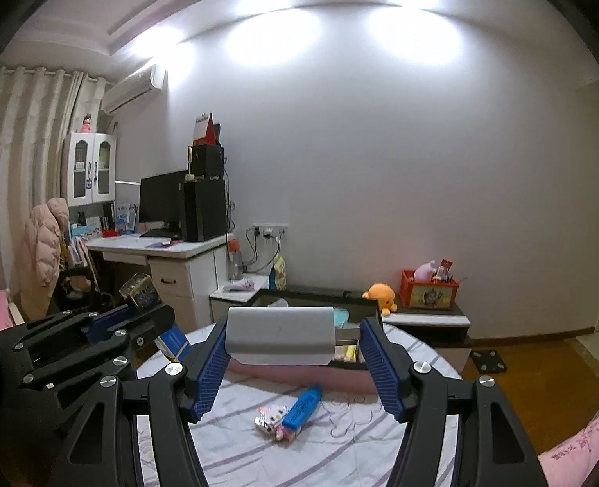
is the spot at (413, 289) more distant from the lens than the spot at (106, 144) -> No.
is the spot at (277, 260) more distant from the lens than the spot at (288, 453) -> Yes.
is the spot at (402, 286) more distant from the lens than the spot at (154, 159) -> No.
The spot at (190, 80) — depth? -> 146 centimeters.
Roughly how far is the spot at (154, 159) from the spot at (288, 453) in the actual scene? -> 212 centimeters.
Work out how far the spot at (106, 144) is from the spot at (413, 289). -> 282 centimeters.
